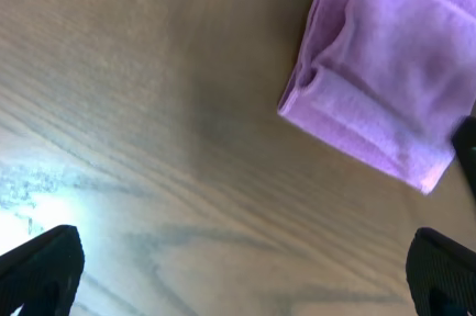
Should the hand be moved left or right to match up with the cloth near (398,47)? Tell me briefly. My answer: right.
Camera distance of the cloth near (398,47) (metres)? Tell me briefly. 0.271 m, roughly.
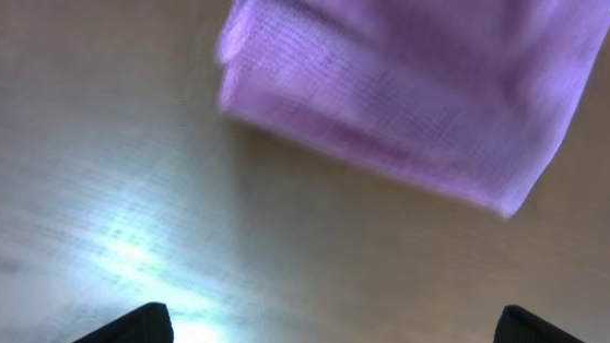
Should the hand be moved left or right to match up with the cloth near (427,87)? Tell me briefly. My answer: right.
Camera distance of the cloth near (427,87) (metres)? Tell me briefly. 0.135 m, roughly.
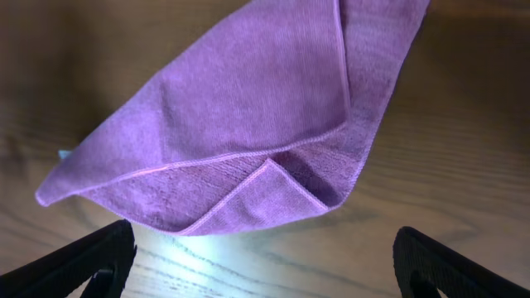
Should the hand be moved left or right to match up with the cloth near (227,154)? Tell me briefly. My answer: left.
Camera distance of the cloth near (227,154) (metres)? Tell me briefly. 0.240 m, roughly.
